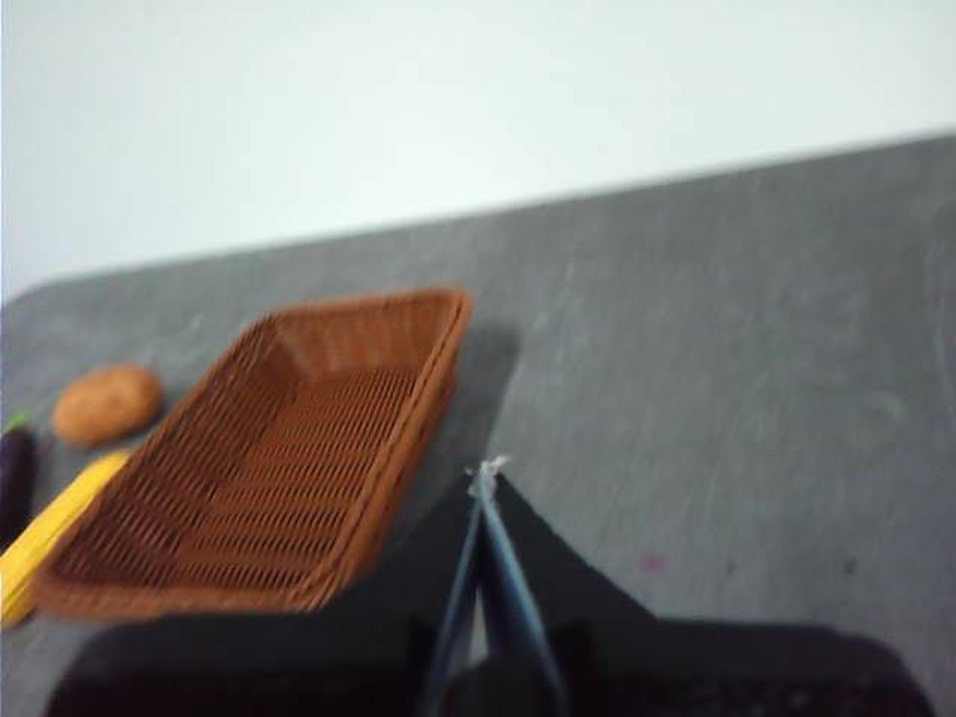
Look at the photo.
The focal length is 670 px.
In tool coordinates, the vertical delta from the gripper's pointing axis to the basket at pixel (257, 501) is 17.7 cm down.
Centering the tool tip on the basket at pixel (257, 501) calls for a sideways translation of 15.2 cm to the left.
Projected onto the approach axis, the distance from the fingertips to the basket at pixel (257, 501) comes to 26.4 cm.
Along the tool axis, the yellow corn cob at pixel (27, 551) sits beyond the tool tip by 23.3 cm.
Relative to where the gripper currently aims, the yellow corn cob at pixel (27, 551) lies 28.8 cm to the left and 19.4 cm down.
